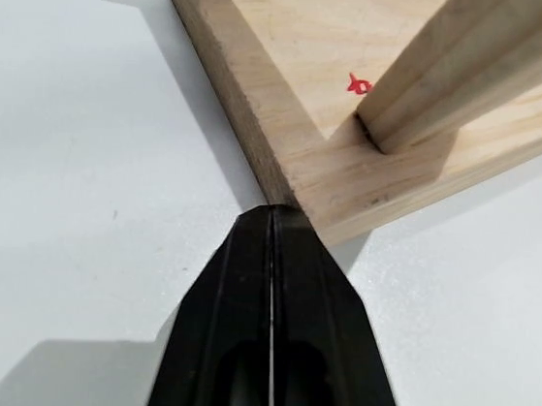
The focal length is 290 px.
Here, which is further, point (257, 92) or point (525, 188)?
point (525, 188)

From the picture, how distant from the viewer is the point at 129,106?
12.1 cm

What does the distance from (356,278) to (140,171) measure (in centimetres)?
9.1

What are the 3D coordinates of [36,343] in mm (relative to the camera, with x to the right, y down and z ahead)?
(-67, 40, 84)

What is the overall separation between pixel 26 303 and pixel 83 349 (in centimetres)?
2.2

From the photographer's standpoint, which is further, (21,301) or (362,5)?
(362,5)

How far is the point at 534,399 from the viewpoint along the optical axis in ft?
0.333

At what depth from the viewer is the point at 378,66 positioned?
0.394ft

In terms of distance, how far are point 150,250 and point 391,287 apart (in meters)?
0.089

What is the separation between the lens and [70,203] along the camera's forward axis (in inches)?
3.96

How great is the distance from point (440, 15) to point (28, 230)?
0.434 feet

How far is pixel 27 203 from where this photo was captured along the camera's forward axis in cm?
9.8

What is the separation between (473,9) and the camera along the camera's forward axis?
0.210ft

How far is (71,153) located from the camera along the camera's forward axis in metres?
0.108

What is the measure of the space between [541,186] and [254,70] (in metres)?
0.158

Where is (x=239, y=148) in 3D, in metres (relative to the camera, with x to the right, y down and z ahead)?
(-0.014, -0.023, 0.126)

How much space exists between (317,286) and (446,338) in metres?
0.078

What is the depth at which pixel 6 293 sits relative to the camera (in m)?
0.087

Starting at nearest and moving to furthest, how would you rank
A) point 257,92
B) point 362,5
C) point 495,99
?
point 495,99, point 257,92, point 362,5

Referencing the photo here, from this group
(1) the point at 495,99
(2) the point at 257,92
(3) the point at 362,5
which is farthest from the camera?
(3) the point at 362,5

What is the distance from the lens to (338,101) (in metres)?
0.109

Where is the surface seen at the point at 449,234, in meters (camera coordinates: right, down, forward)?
(0.078, 0.014, 0.128)

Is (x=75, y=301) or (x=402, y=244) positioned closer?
(x=75, y=301)
